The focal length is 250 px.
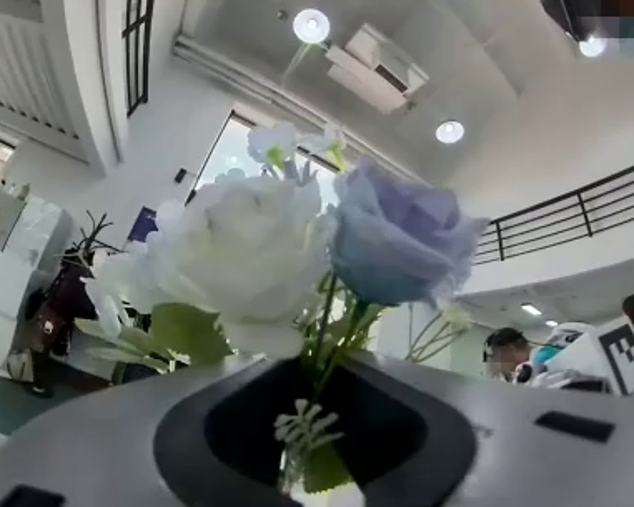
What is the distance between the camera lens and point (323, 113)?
4027 mm

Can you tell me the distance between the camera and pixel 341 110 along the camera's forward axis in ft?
15.630

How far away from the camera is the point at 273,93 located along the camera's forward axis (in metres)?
3.696

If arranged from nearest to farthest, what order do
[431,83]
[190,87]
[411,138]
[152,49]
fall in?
[152,49]
[190,87]
[431,83]
[411,138]

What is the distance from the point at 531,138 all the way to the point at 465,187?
1.730 m

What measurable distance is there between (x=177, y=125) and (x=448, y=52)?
485.1cm

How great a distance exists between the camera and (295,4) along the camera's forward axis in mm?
2975

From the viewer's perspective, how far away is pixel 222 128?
3.521m

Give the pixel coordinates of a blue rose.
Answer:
[395, 231]

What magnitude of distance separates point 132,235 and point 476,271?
5510 mm

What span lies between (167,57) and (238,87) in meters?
1.307

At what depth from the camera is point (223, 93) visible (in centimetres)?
364.5

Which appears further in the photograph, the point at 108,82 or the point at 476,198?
the point at 476,198

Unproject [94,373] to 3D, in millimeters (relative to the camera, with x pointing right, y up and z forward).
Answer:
(-2365, -1382, 2048)

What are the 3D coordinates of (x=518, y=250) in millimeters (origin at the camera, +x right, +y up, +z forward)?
(3568, -28, 3832)

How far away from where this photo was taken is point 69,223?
6.649ft

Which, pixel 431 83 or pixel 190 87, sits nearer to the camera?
pixel 190 87

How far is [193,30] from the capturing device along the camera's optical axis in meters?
2.792
